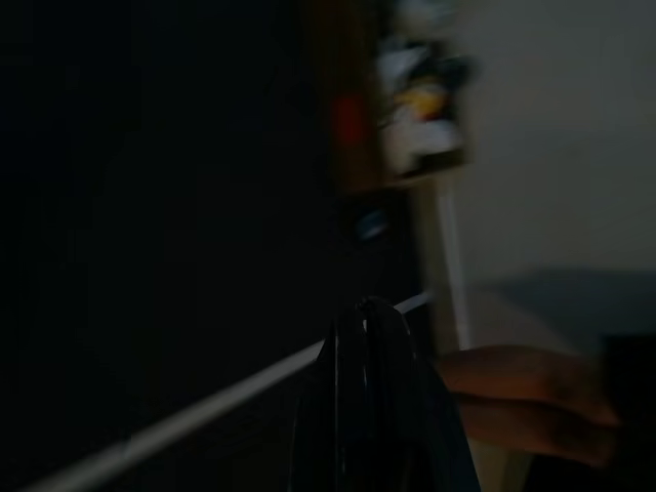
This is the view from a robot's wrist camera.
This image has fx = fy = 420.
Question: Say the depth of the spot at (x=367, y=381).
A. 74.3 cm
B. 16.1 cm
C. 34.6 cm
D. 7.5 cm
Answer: D.

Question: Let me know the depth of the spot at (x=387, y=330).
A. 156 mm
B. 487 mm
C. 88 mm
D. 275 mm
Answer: C.

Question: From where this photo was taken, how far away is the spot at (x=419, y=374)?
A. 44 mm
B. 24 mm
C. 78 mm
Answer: C.

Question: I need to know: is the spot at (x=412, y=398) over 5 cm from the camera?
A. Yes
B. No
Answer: A.

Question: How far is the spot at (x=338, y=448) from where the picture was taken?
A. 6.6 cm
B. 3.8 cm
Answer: A.

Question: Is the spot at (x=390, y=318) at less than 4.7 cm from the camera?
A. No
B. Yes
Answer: A.

